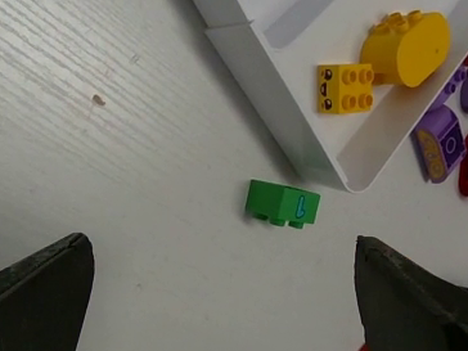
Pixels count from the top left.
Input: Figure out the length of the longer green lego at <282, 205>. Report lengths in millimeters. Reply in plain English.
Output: Maybe 44 millimeters.
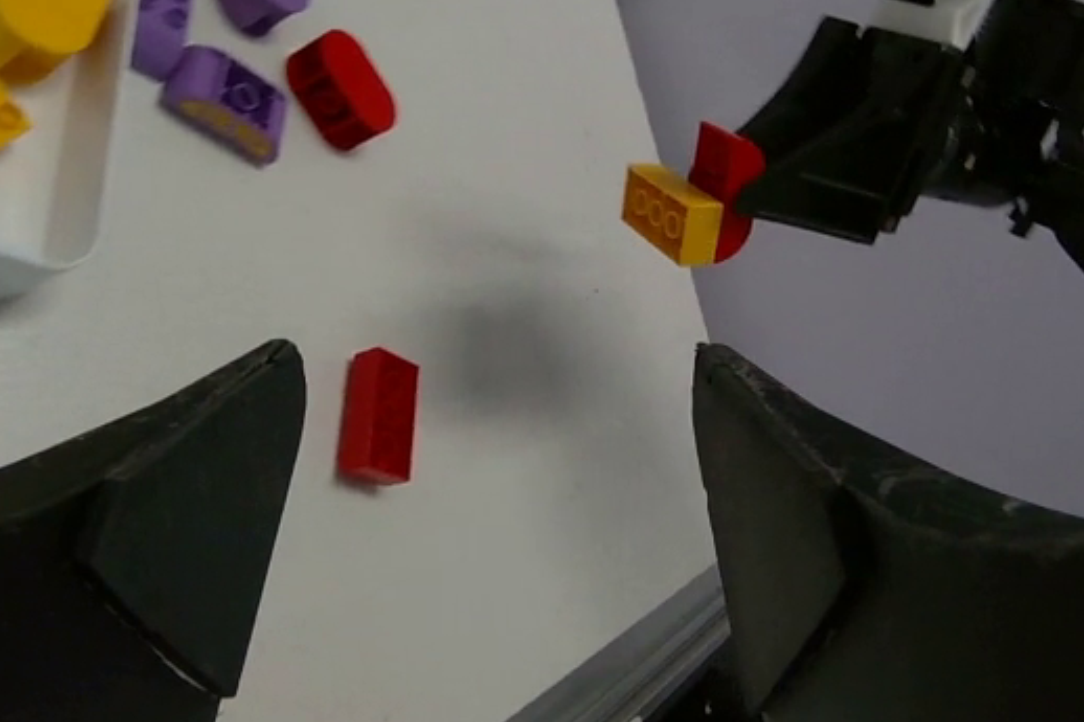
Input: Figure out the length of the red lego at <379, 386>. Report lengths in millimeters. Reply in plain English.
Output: Maybe 66 millimeters.
